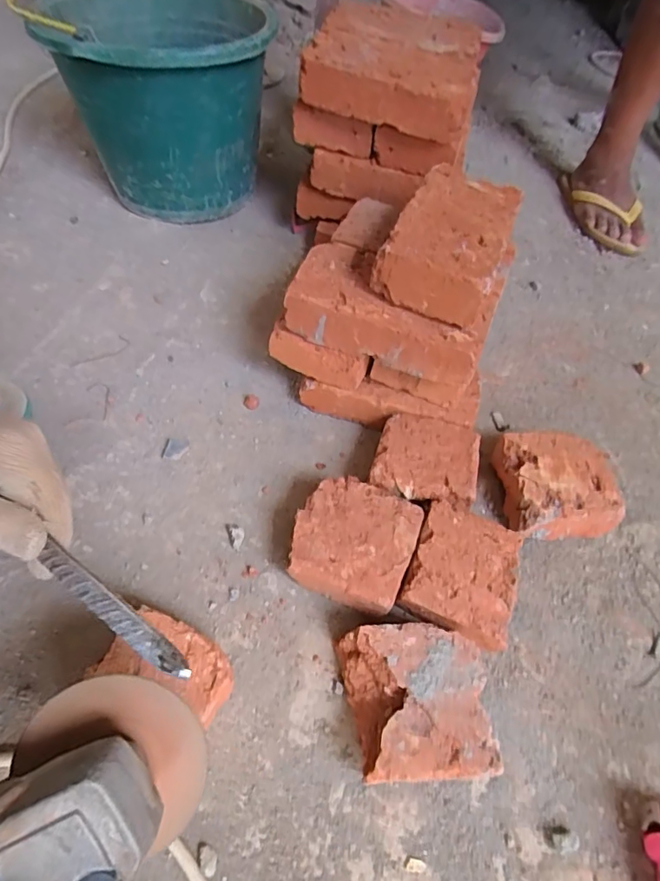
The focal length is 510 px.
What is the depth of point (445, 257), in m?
0.480
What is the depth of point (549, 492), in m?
0.507
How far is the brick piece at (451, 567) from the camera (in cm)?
46.7
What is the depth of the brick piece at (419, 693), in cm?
40.5
